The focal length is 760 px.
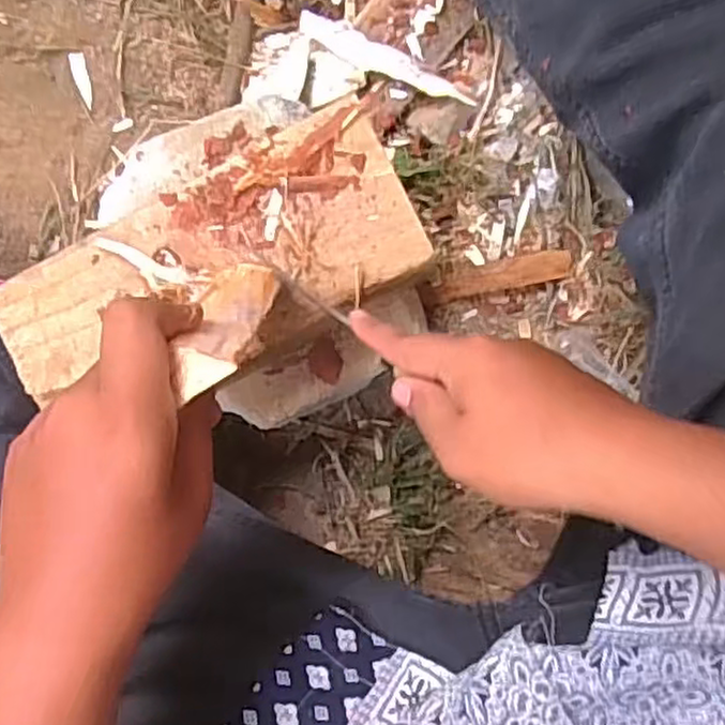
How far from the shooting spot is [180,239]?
1.570 feet

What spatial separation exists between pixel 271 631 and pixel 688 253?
0.957 ft

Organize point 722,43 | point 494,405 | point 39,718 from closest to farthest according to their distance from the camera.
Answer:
1. point 39,718
2. point 494,405
3. point 722,43

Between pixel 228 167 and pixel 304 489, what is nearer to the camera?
pixel 228 167

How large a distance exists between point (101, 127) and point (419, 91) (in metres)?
0.256

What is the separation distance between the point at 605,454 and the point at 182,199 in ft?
1.016

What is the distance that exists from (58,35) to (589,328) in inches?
18.65

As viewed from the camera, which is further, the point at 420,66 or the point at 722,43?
the point at 420,66

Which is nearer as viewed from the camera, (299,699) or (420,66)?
(299,699)

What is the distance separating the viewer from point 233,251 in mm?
473

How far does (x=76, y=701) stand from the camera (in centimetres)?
28.3

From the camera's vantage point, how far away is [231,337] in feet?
1.114

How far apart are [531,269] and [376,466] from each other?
0.637 feet

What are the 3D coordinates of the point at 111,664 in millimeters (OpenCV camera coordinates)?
(-96, 116, 293)

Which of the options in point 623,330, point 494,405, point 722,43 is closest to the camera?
point 494,405

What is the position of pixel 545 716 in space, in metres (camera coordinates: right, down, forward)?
(0.073, 0.142, 0.306)

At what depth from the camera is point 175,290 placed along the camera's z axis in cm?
46.8

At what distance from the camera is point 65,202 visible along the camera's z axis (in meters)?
0.614

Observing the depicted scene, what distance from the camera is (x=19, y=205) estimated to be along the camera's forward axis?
0.617 meters

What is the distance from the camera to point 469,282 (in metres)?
0.598

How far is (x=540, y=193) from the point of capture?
0.596 metres

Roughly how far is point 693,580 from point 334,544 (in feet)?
1.031

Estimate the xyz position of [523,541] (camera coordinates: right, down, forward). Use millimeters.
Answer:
(120, 134, 572)
